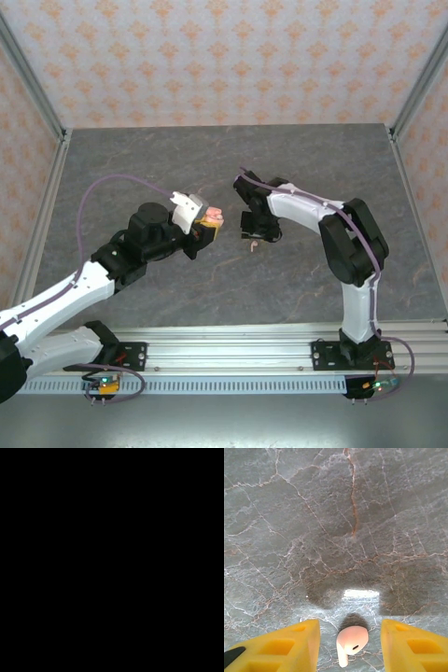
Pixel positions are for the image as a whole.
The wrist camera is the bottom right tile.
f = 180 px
Tell me the width of the loose earbud at <351, 638> in the real world. Reply in plain English.
I'd estimate 0.015 metres.

